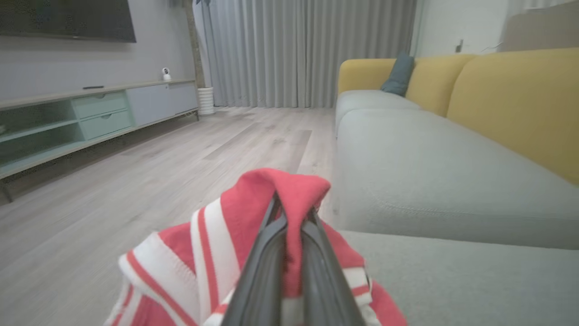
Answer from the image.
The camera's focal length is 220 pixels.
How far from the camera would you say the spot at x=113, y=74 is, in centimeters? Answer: roughly 199.1 cm
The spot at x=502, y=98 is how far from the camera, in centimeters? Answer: roughly 85.5 cm
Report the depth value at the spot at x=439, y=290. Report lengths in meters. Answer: roughly 0.243 m
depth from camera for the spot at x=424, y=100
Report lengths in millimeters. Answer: roughly 1599 mm
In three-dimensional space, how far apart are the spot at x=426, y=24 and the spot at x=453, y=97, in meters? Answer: roughly 1.815 m
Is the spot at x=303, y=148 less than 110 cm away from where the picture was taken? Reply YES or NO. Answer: NO
